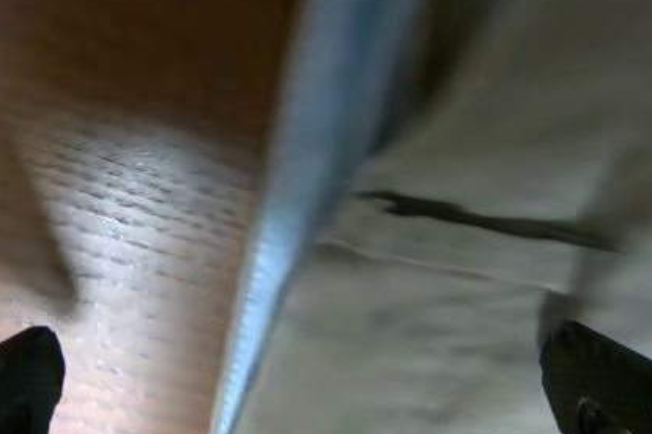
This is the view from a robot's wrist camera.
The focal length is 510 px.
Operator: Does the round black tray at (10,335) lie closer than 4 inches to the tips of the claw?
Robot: round black tray not visible
